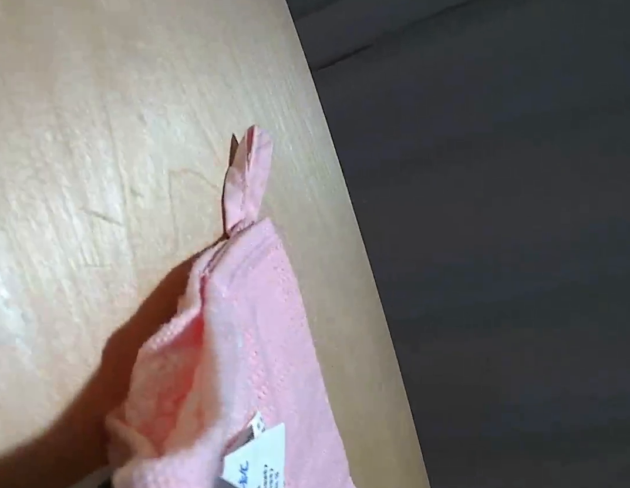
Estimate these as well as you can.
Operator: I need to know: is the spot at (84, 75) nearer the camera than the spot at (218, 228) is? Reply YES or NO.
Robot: YES
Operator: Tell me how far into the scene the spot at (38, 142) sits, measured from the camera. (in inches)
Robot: 4.9
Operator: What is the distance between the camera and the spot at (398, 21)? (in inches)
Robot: 33.3
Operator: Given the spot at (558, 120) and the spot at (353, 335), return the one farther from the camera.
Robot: spot at (558, 120)
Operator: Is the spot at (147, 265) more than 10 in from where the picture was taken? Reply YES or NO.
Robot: NO
